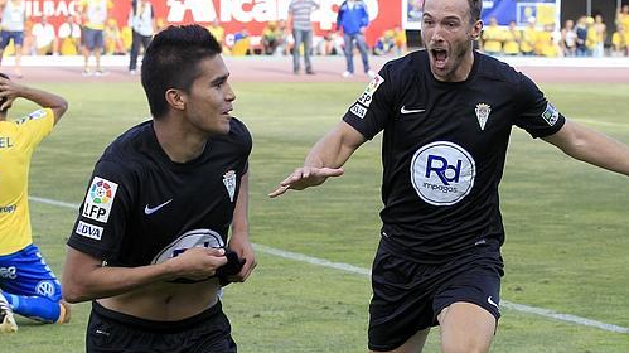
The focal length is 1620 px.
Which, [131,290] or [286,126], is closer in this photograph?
[131,290]

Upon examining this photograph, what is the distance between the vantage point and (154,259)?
5.90 meters

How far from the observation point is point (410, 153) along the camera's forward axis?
7.32 metres

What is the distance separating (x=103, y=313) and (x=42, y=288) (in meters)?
4.74

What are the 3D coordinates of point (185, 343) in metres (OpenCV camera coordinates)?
(-0.47, 0.61, 5.92)

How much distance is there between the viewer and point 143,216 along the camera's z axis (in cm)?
580

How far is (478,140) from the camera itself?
7.32 meters

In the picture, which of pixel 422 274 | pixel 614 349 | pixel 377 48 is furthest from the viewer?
pixel 377 48

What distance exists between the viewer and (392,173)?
24.3 ft

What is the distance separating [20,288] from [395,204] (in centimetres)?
399

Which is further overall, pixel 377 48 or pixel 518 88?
pixel 377 48

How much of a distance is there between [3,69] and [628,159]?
36.1 meters

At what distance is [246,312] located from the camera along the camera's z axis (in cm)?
1102

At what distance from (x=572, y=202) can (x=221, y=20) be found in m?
38.9

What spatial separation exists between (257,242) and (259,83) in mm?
23160

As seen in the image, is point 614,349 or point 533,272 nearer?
point 614,349

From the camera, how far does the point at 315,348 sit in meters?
9.79

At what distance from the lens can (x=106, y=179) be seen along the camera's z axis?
5.71 m

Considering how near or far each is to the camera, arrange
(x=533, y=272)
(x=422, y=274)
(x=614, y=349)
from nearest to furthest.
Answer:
(x=422, y=274)
(x=614, y=349)
(x=533, y=272)

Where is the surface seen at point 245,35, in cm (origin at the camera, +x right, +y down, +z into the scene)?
(-233, -473, 5459)

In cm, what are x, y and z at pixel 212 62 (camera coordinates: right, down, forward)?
(-37, -41, 582)

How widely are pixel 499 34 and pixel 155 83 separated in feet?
167

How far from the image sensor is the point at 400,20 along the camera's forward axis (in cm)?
5721
